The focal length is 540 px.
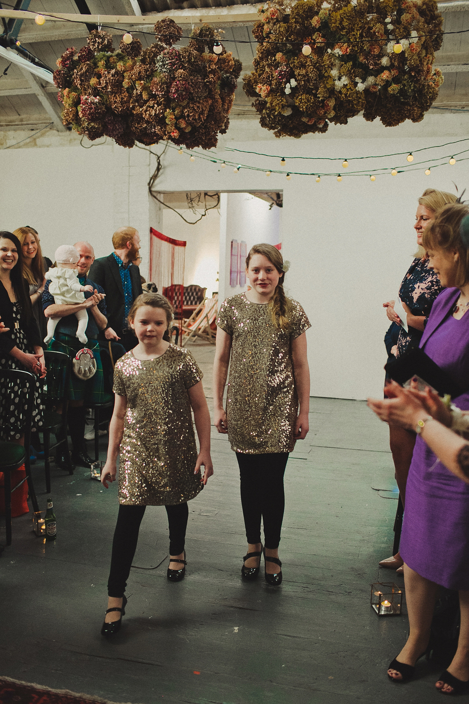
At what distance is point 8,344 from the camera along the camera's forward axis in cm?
302

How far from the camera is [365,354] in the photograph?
22.3ft

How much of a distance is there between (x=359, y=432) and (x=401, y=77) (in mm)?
3322

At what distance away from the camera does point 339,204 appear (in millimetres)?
6684

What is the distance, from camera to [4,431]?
9.71 feet

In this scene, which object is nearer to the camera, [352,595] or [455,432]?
[455,432]

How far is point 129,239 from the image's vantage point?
438 cm

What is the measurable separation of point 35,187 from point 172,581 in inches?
266

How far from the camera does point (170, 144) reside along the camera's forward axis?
7.15 meters

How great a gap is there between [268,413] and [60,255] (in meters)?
2.22

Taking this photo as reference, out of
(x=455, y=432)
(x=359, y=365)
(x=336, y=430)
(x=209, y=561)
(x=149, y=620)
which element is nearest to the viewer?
(x=455, y=432)

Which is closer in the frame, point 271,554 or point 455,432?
point 455,432

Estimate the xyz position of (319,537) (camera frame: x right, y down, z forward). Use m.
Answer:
(0.45, 1.00, 2.87)

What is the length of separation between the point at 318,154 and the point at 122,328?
3.75 m

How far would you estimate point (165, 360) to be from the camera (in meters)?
2.14

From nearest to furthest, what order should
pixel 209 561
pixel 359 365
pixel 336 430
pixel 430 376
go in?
pixel 430 376 → pixel 209 561 → pixel 336 430 → pixel 359 365

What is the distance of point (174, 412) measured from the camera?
214cm

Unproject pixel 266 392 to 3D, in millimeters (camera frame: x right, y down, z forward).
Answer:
(139, 178, 2338)

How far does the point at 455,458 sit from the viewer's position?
117cm

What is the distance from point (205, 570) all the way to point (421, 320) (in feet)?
4.98

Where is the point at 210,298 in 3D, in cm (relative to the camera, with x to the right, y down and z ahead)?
(-54, -122, 1227)

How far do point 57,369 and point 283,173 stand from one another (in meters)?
4.39
